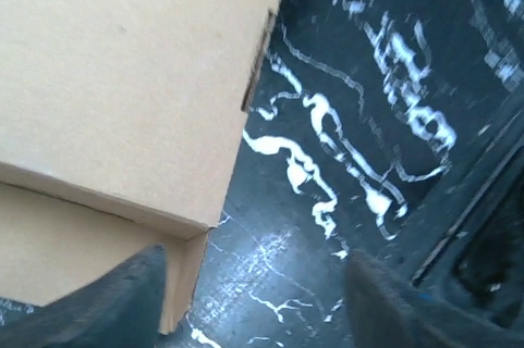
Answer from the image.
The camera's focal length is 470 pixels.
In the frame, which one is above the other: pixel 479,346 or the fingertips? The fingertips
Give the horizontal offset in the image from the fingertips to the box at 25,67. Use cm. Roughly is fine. Left 10 centimeters
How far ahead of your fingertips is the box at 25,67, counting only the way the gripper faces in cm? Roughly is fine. Roughly 10 centimeters
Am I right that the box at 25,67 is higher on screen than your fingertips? Yes
